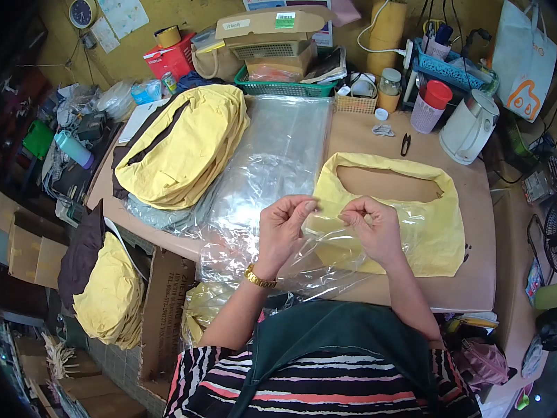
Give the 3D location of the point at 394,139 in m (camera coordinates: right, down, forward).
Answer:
(0.331, -0.201, 0.529)

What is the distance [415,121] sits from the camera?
0.517 metres

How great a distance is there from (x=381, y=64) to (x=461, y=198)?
1.581ft

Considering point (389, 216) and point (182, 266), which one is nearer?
point (389, 216)

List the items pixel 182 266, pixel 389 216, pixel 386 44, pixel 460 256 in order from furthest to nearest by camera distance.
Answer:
1. pixel 182 266
2. pixel 386 44
3. pixel 460 256
4. pixel 389 216

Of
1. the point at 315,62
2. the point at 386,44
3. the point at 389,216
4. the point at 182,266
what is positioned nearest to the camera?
the point at 389,216

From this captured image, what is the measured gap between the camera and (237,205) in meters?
0.506

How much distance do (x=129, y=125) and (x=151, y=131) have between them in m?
0.414

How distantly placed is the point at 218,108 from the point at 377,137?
0.439 m

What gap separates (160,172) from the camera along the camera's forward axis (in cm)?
48.3

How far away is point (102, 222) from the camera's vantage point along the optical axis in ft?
1.961

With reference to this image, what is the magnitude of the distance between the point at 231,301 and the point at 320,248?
20.6 centimetres

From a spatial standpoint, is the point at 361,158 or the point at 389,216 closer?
the point at 389,216

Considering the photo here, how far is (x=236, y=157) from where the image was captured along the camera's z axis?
1.755ft

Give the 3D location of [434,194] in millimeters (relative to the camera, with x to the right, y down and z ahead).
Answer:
(407, -41, 451)

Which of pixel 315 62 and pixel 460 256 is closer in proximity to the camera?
pixel 460 256

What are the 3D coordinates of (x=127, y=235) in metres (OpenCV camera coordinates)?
(-1.309, 0.220, 1.507)

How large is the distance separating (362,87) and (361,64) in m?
0.123

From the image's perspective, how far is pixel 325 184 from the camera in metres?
0.464

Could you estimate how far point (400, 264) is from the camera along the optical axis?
272 mm

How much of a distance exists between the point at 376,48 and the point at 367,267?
0.646 metres

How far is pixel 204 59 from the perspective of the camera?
580 millimetres

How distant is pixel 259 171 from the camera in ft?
1.739
